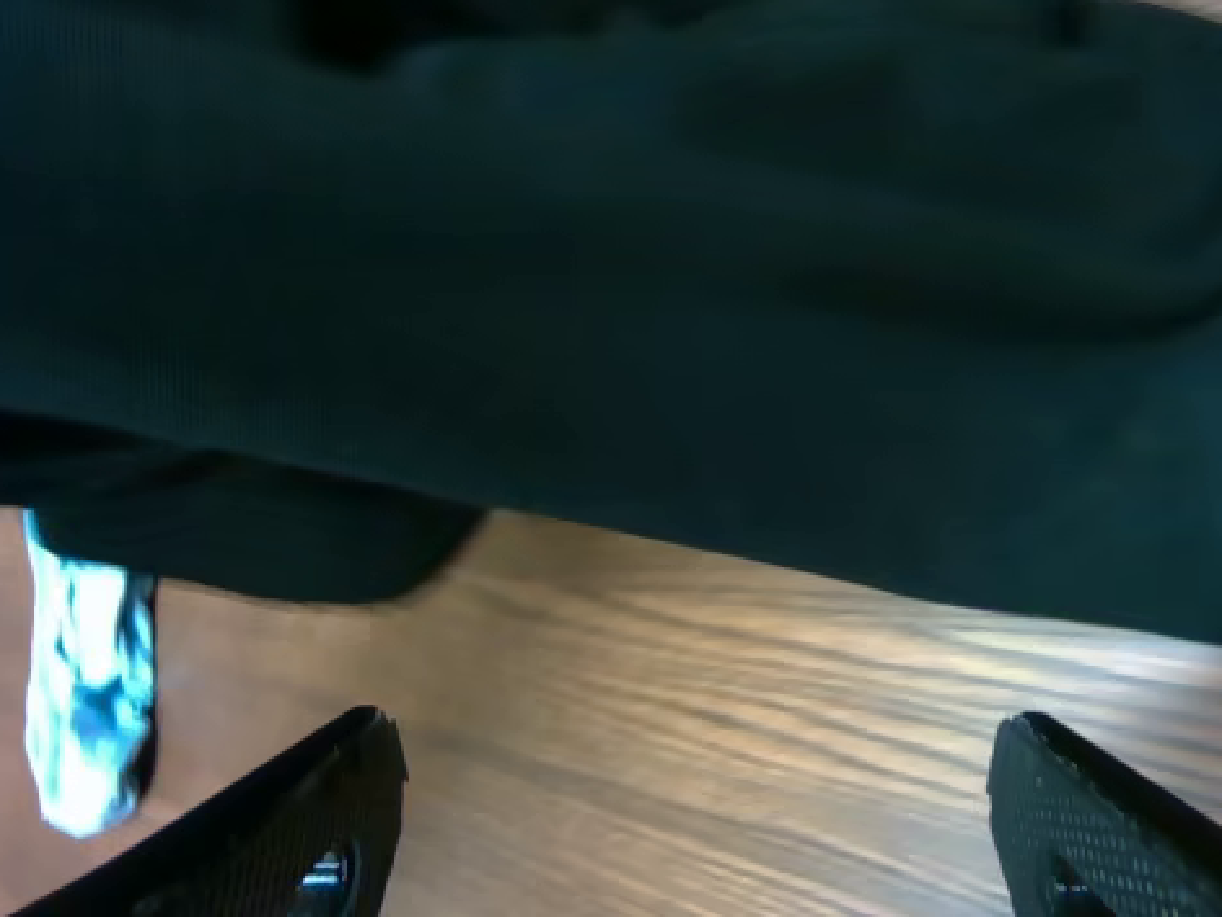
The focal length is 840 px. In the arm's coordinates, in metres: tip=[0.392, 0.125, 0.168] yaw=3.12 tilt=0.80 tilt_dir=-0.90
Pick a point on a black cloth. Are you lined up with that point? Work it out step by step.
Black cloth: pixel (928, 397)
Going straight down, the gripper lands at: (1035, 649)
Offset right in the image ~ -0.019 m
Offset up in the image ~ 0.071 m
Image right, in the arm's axes = (cos(yaw), sin(yaw)) = (cos(3.12), sin(3.12)) = (-1.000, 0.022)
Image up, in the arm's axes = (-sin(yaw), cos(yaw)) = (-0.022, -1.000)
Move = offset right * image right + offset up * image up = -0.019 * (-1.000, 0.022) + 0.071 * (-0.022, -1.000) = (0.017, -0.071) m
Goal = tip + move = (0.392, 0.125) + (0.017, -0.071) = (0.409, 0.054) m
Length of the move = sqrt(0.017**2 + (-0.071)**2) = 0.073 m
Lined up (within 0.02 m)? 0.073 >= 0.02, so no
